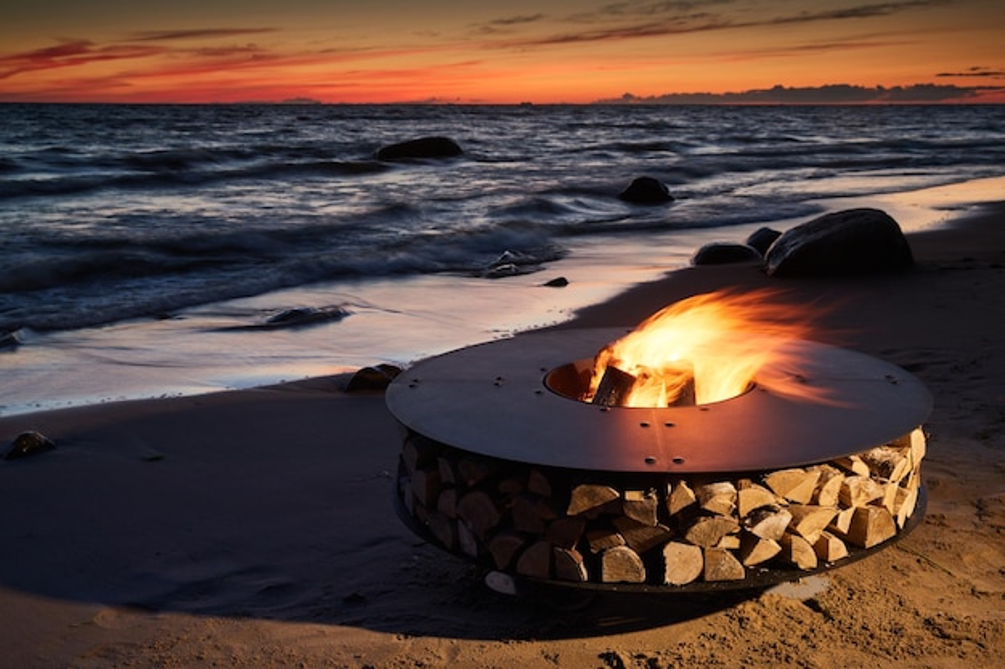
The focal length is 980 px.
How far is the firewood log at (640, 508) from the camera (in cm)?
343.6
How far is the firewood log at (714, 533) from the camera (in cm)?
347.3
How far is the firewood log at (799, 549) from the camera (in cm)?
359.8
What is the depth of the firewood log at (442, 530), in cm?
393.6
